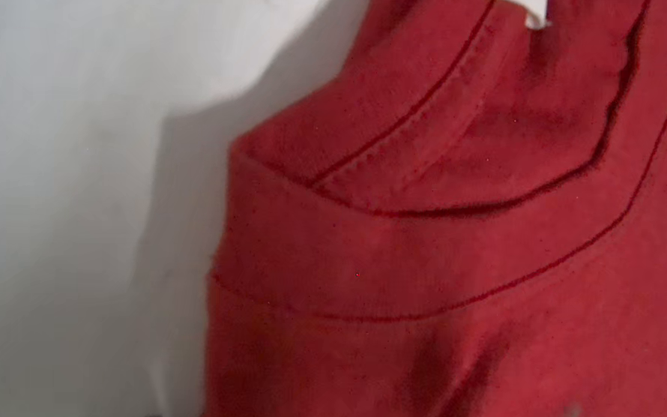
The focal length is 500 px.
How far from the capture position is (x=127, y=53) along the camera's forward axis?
3.21 inches

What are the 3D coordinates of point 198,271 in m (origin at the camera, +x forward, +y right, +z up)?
(0.091, -0.023, -0.010)

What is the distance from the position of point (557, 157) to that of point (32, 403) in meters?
0.11

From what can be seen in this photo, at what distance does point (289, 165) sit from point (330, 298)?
0.083 feet

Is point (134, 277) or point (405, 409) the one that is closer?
point (134, 277)

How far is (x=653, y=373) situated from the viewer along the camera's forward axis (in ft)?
0.48

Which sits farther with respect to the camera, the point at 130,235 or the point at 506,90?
the point at 506,90

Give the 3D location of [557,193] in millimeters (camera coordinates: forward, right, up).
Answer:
(116, 53, 4)

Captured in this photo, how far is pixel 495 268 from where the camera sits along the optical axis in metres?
0.11

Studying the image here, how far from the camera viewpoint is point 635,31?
0.12m

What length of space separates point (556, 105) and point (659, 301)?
0.07 metres

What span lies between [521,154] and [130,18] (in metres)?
0.08

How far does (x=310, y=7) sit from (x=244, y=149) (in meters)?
0.03

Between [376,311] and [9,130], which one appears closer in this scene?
[9,130]

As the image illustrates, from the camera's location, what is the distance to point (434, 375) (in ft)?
0.36

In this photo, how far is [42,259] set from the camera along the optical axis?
81 mm

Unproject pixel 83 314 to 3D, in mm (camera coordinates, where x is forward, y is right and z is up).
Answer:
(85, -40, -15)

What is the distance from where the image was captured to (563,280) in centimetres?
12.3

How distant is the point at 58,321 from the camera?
0.08 meters

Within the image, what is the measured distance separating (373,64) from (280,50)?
1.8cm

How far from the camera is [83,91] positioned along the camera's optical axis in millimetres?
80
